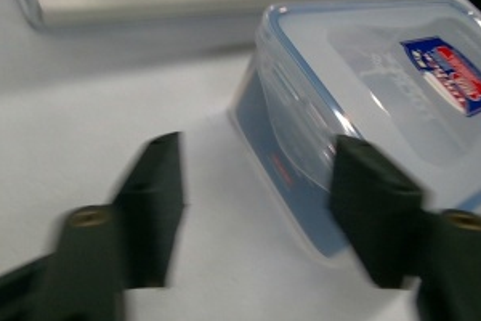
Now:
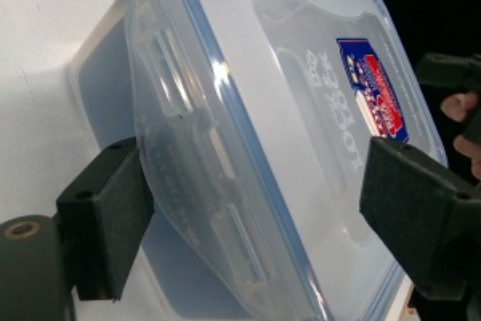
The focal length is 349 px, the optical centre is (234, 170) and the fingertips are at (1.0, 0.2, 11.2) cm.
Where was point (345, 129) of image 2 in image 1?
[413, 96]
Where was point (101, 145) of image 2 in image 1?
[252, 145]
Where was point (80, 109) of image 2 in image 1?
[238, 128]
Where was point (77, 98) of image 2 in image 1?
[235, 122]
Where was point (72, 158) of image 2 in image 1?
[237, 158]
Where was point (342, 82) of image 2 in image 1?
[408, 68]
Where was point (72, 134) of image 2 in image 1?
[235, 144]
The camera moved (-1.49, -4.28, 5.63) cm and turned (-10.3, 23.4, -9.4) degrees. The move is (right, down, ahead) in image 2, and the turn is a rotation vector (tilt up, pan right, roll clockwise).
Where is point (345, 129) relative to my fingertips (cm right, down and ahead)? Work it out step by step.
Match in image 1: (413, 96)
Lens distortion: small
With the camera's turn undone = (413, 96) rotated by (10.3, -23.4, 9.4) degrees = (275, 57)
Disparity in y = 57 − 129 = -72 px
Pixels from centre = 57 − 170 = -113 px
Depth = (focal length × move down − pixels from centre × move ahead) ÷ disparity = (349 × (-4.28) − (-113) × 5.63) ÷ (-72) = (-1493.72 − (-636.19)) ÷ (-72) = -857.53 ÷ (-72) = 11.9 cm
Right of the camera = (x − centre x) × depth ÷ focal length = (345 − 234) × 11.9 ÷ 349 = 3.8 cm
Down from the camera = (y − centre y) × depth ÷ focal length = (129 − 170) × 11.9 ÷ 349 = -1.4 cm
From the fingertips = (right, down, depth) − fingertips = (3.8, -1.4, 11.9) − (1.0, 0.2, 11.2) = (2.8, -1.6, 0.7) cm
Between the fingers? maybe
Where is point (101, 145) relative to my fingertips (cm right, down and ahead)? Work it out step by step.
Match in image 1: (252, 145)
Lens distortion: small
With the camera's turn undone = (252, 145) rotated by (10.3, -23.4, 9.4) degrees = (112, 67)
Disparity in y = 67 − 145 = -78 px
Pixels from centre = 67 − 170 = -103 px
Depth = (focal length × move down − pixels from centre × move ahead) ÷ disparity = (349 × (-4.28) − (-103) × 5.63) ÷ (-78) = (-1493.72 − (-579.89)) ÷ (-78) = -913.83 ÷ (-78) = 11.7 cm
Right of the camera = (x − centre x) × depth ÷ focal length = (101 − 234) × 11.7 ÷ 349 = -4.5 cm
Down from the camera = (y − centre y) × depth ÷ focal length = (145 − 170) × 11.7 ÷ 349 = -0.8 cm
From the fingertips = (right, down, depth) − fingertips = (-4.5, -0.8, 11.7) − (1.0, 0.2, 11.2) = (-5.5, -1.0, 0.5) cm
Between the fingers? no
